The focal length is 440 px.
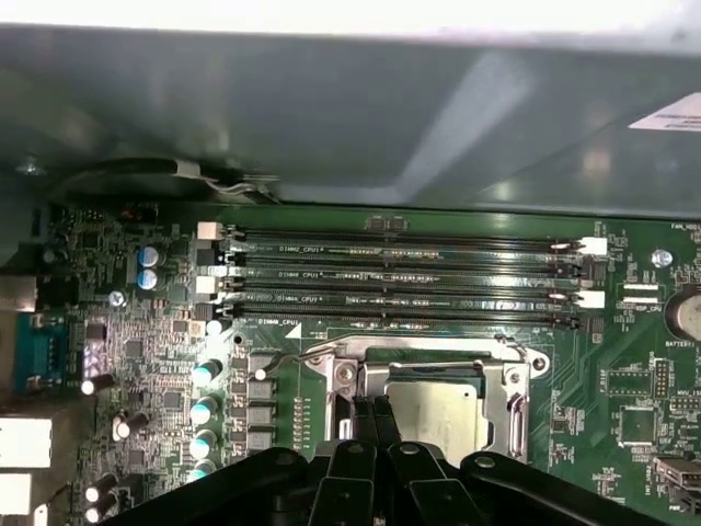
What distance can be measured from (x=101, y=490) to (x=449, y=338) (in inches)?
6.03

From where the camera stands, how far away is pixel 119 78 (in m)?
0.077

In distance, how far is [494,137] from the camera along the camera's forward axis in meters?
0.095

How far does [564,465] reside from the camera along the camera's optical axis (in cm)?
18.6

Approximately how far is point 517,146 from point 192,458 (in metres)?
0.171

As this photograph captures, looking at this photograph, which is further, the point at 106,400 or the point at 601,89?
the point at 106,400

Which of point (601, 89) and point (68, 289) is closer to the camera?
point (601, 89)

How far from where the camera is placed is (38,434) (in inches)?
5.94

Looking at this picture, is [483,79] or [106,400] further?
[106,400]

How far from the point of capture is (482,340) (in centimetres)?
18.3

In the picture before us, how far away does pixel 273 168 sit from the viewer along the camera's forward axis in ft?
0.473

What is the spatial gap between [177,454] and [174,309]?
0.061 metres

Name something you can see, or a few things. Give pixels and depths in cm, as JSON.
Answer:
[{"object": "grey case wall", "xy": [330, 122], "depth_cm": 9.6}, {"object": "cpu", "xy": [433, 411], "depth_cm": 17.6}]

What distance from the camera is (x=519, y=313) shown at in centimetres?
18.3

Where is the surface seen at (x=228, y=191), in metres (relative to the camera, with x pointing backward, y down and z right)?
(-0.161, -0.030, -0.045)

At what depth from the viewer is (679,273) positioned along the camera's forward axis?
18.7 centimetres

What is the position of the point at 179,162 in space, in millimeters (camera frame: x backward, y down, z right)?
(-134, -34, -53)

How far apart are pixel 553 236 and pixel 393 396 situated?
0.312ft
